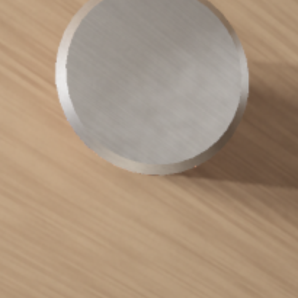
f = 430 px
The actual distance between the can seen at (x=152, y=77) and the point at (x=153, y=54) is close to 0.9cm.
Subtracting the depth of the can seen at (x=152, y=77) from that of the point at (x=41, y=193) gives 10.5cm.
Judging by eye, the point at (x=287, y=192) is 27.9cm from the camera.
As for the point at (x=259, y=57) and the point at (x=153, y=54), the farther away is the point at (x=259, y=57).
